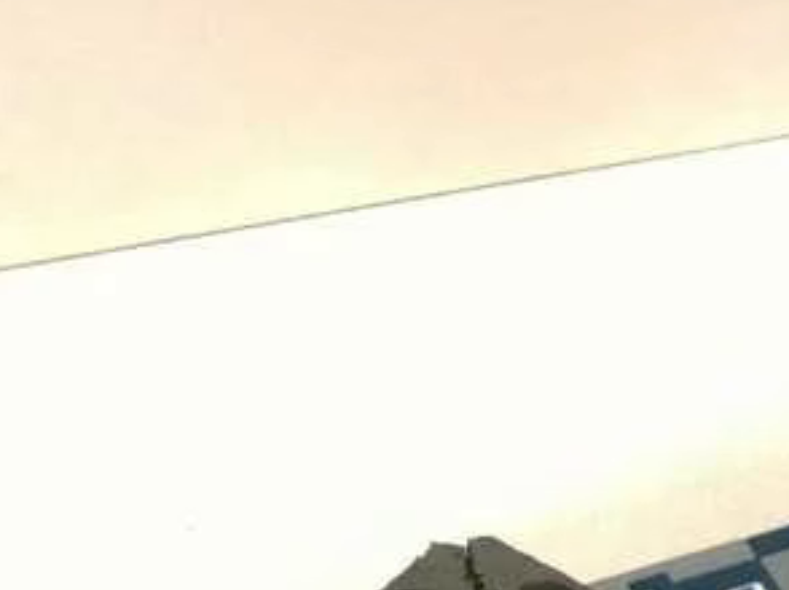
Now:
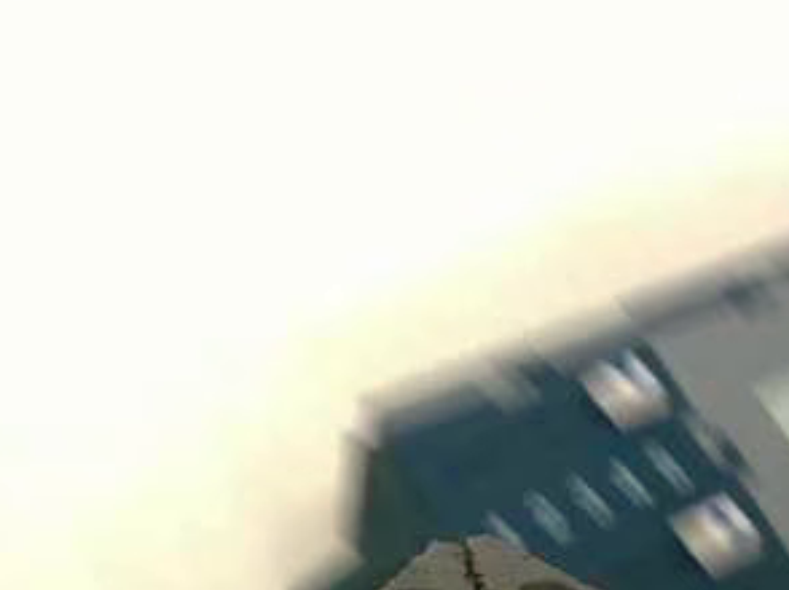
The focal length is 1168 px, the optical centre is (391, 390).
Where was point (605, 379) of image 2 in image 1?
out of view
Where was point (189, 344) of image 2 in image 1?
[334, 547]
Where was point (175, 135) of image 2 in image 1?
[333, 365]
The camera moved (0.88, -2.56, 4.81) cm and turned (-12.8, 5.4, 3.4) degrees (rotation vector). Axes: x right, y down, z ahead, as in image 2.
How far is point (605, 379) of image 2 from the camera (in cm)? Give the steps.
Match in image 1: out of view, so can't triangulate
Depth by eye: about 38.9 cm
